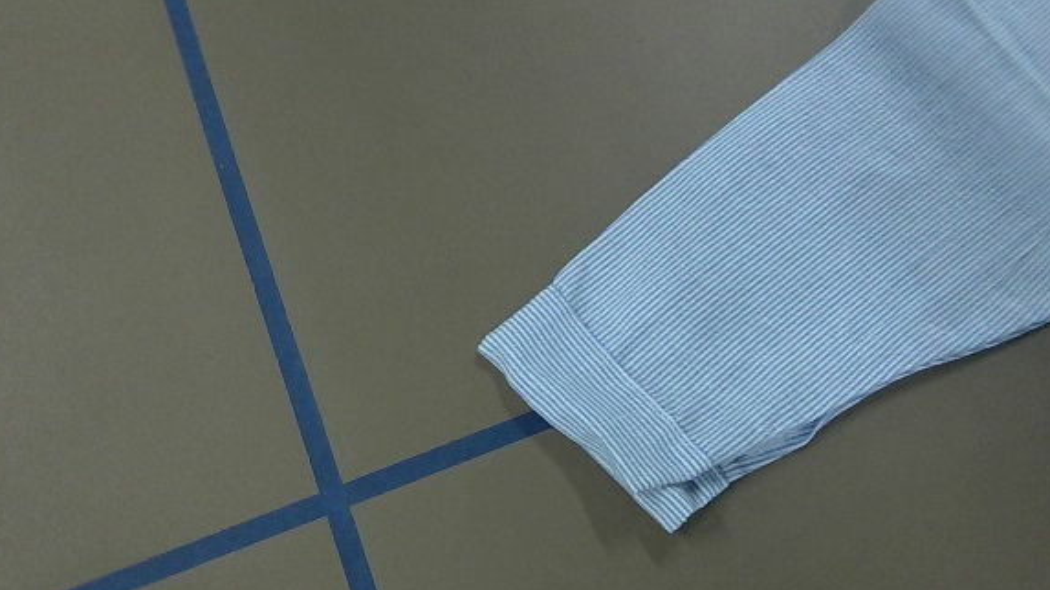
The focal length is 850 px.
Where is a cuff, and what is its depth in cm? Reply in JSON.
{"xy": [545, 349], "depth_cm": 36.3}
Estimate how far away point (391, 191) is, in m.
0.389
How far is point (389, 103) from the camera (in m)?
0.401
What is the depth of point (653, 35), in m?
0.413
